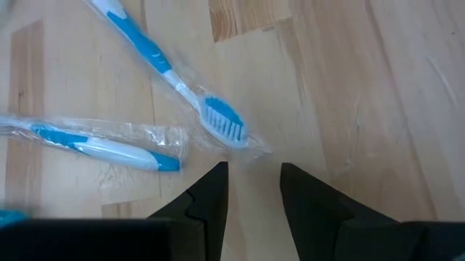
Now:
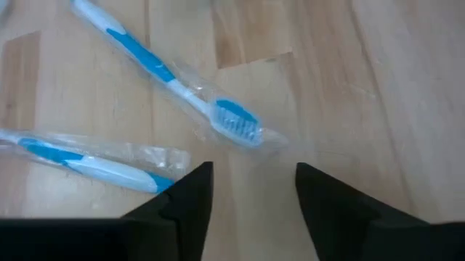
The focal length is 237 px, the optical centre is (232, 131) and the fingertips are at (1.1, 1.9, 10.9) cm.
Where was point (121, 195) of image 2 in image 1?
[127, 174]
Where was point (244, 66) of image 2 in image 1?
[240, 37]
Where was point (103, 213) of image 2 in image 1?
[112, 193]
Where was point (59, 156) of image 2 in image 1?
[67, 140]
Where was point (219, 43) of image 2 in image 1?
[214, 12]
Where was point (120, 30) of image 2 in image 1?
[121, 14]
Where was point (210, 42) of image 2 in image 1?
[206, 12]
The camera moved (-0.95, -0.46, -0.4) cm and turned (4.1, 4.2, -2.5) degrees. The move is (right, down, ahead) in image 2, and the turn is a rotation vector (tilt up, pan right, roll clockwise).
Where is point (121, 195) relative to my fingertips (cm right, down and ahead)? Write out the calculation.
Same point in image 1: (127, 174)
Lens distortion: small
With the camera's turn undone = (127, 174) rotated by (-4.1, -4.2, 2.5) degrees = (101, 188)
Disparity in x = 101 - 121 = -20 px
Pixels from centre = 101 - 232 = -131 px
Depth = (focal length * move right - pixels from centre * move ahead) / disparity = (237 * (-0.95) - (-131) * (-0.4)) / (-20) = (-225.15 - 52.4) / (-20) = -277.55 / (-20) = 13.9 cm
Right of the camera = (x - centre x) * depth / focal length = (121 - 232) * 13.9 / 237 = -6.5 cm
Down from the camera = (y - centre y) * depth / focal length = (195 - 131) * 13.9 / 237 = 3.8 cm
Offset = (right, down, depth) - fingertips = (-6.5, 3.8, 13.9) - (1.1, 1.9, 10.9) = (-7.6, 1.9, 3.0) cm
Would closing now pinch that exact spot? no
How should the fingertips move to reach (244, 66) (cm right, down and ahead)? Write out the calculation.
Same point in image 1: (240, 37)
Lens distortion: small
With the camera's turn undone = (240, 37) rotated by (-4.1, -4.2, 2.5) degrees = (226, 56)
Disparity in x = 226 - 244 = -18 px
Pixels from centre = 226 - 232 = -6 px
Depth = (focal length * move right - pixels from centre * move ahead) / disparity = (237 * (-0.95) - (-6) * (-0.4)) / (-18) = (-225.15 - 2.4) / (-18) = -227.55 / (-18) = 12.6 cm
Right of the camera = (x - centre x) * depth / focal length = (244 - 232) * 12.6 / 237 = 0.6 cm
Down from the camera = (y - centre y) * depth / focal length = (66 - 131) * 12.6 / 237 = -3.5 cm
Offset = (right, down, depth) - fingertips = (0.6, -3.5, 12.6) - (1.1, 1.9, 10.9) = (-0.5, -5.4, 1.7) cm
Would closing now pinch that exact spot? no
